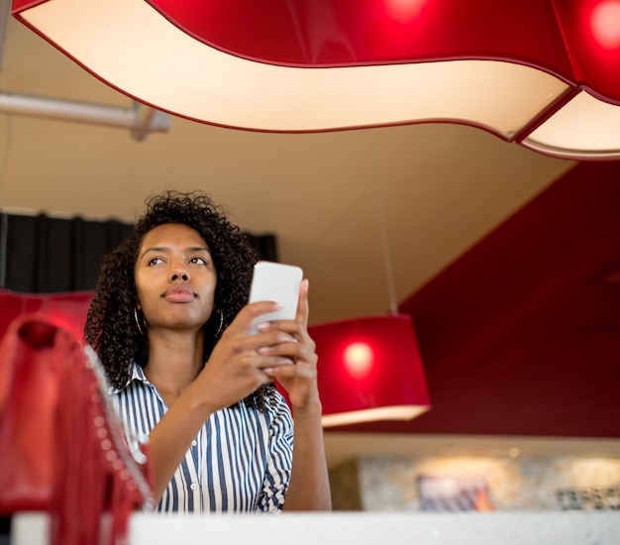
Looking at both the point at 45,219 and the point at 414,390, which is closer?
the point at 414,390

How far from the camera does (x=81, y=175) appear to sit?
4184 mm

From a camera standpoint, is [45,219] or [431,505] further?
[431,505]

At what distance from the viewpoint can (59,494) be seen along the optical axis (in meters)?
0.73

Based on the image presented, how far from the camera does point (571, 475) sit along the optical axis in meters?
9.45

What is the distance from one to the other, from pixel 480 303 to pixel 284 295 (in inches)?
162

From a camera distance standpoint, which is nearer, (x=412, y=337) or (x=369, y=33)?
(x=369, y=33)

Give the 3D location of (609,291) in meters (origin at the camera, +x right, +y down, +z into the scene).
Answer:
(1.60, 0.10, 4.64)

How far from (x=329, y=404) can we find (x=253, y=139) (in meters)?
1.26

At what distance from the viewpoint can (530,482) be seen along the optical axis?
30.3 ft

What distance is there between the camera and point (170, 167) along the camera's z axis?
165 inches

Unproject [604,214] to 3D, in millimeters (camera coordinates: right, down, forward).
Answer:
(1421, -279, 4199)

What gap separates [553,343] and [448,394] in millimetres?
1092

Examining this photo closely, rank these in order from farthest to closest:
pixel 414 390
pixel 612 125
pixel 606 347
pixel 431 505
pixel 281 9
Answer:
pixel 431 505 > pixel 606 347 > pixel 414 390 > pixel 612 125 > pixel 281 9

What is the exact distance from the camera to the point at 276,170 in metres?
4.27

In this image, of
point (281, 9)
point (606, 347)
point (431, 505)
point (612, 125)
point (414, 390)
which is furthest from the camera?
point (431, 505)

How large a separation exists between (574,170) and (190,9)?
3421mm

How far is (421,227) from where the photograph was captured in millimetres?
4977

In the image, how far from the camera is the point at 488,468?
9078 millimetres

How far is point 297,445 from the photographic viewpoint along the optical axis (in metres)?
1.39

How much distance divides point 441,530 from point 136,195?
3.78 m

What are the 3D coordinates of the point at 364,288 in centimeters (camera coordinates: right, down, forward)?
(36, 11, 565)
